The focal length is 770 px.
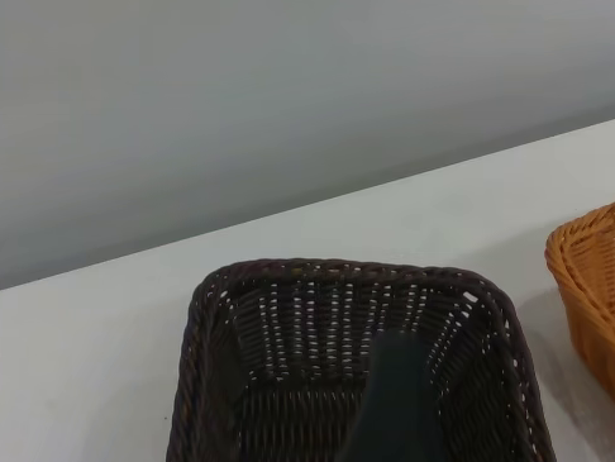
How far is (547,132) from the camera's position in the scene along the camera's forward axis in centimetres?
94.4

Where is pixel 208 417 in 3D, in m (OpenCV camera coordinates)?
(-0.064, 0.121, 0.505)

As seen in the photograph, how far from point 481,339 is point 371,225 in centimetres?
22.1

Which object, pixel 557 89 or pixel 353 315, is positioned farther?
pixel 557 89

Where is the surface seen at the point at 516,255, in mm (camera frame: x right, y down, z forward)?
(194, 22, 721)

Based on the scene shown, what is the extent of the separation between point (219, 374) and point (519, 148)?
0.442 metres

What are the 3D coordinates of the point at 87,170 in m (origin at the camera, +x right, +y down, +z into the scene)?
(-0.208, -0.058, 0.736)

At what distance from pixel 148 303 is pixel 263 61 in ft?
0.802

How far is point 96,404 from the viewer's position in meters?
0.612

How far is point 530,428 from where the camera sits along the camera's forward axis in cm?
47.5

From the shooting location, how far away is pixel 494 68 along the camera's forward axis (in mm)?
831

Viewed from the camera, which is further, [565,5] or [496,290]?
[565,5]

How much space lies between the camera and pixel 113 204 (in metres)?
0.778

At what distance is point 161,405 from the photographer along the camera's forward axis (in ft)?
2.007

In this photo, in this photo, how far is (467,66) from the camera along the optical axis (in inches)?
32.05

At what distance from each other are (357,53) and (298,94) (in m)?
0.070

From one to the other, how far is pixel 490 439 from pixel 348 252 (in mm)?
256

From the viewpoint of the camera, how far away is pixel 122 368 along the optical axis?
635mm

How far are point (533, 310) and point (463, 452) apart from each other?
17.5cm

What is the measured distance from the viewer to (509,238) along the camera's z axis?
28.96 inches
